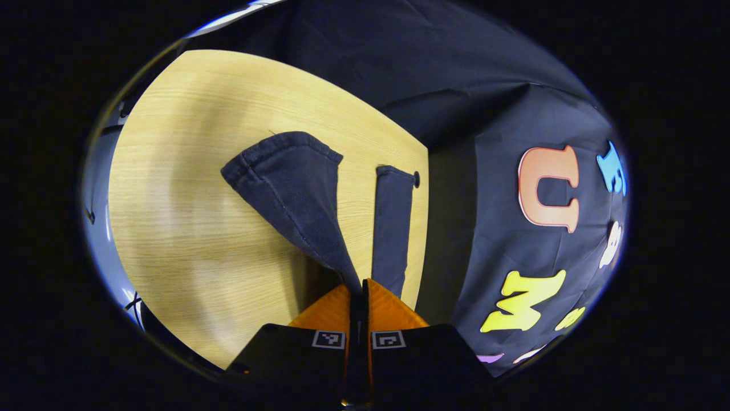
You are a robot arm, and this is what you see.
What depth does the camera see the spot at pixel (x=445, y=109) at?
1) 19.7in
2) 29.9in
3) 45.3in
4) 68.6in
1
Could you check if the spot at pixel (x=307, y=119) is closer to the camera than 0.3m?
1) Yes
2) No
1
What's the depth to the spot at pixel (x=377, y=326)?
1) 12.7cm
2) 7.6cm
2
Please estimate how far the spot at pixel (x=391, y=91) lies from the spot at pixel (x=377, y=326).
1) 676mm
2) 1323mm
1
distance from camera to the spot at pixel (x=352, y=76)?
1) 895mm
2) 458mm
2
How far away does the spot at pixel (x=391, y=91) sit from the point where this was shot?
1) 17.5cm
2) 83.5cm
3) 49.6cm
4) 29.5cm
3
